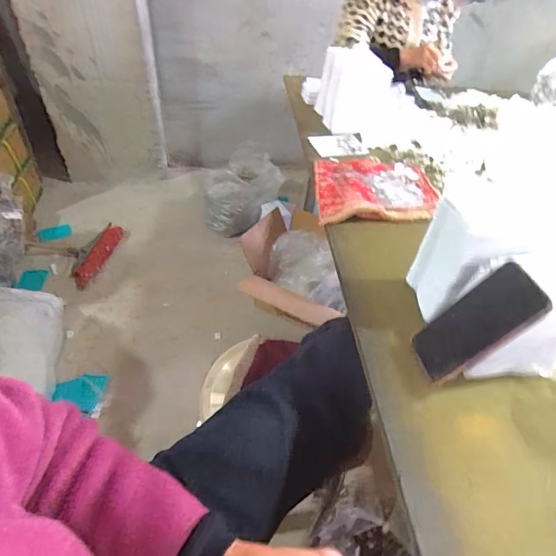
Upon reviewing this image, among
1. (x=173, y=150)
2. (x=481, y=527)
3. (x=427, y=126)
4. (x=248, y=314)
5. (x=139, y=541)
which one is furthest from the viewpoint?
(x=173, y=150)

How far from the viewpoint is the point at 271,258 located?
1512mm

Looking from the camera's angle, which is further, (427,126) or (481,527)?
(427,126)

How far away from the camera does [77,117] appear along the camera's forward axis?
1746mm

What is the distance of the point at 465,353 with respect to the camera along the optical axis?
45.6 centimetres

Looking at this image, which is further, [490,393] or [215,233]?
[215,233]

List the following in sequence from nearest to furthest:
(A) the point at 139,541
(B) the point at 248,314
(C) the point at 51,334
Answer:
1. (A) the point at 139,541
2. (C) the point at 51,334
3. (B) the point at 248,314

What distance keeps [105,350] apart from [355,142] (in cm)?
100.6

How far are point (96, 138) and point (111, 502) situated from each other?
73.28 inches

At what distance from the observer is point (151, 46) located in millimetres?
1745

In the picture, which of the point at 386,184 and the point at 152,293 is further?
the point at 152,293

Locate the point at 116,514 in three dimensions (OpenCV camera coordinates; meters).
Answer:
(-0.128, 0.189, 0.303)

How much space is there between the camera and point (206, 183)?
66.64 inches

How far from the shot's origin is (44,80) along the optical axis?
163.3cm

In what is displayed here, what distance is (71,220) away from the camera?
1.803 m

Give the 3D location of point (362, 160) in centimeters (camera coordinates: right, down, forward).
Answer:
(19.8, -27.7, 89.5)

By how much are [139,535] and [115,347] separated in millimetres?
1068

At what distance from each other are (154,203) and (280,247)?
0.783 metres

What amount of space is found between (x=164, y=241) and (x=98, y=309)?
480 mm

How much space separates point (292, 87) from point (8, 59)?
1281 millimetres

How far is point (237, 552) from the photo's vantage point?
28.7 cm

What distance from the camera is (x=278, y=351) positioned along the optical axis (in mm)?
767

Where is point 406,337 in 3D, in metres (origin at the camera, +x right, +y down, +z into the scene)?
(0.180, 0.084, 0.536)
